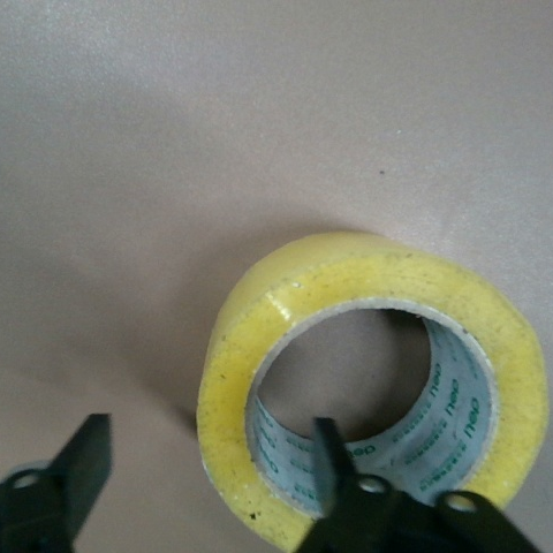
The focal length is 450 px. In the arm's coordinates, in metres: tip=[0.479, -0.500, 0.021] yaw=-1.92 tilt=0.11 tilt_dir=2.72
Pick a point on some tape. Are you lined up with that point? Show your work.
Tape: at (472, 431)
Spot straight below the gripper: (211, 450)
Offset right in the image ≈ 0.087 m
Offset up in the image ≈ 0.016 m
Image right, in the arm's axes = (cos(yaw), sin(yaw)) = (cos(-1.92), sin(-1.92)) = (-0.342, -0.940)
Image up, in the arm's axes = (-sin(yaw), cos(yaw)) = (0.940, -0.342)
Move = offset right × image right + offset up × image up = 0.087 × (-0.342, -0.940) + 0.016 × (0.940, -0.342) = (-0.015, -0.087) m
Target = tip + move = (0.479, -0.500) + (-0.015, -0.087) = (0.464, -0.587) m
Length of the move = √((-0.015)² + (-0.087)²) = 0.088 m
Lined up (within 0.02 m)? 0.088 ≥ 0.02, so no
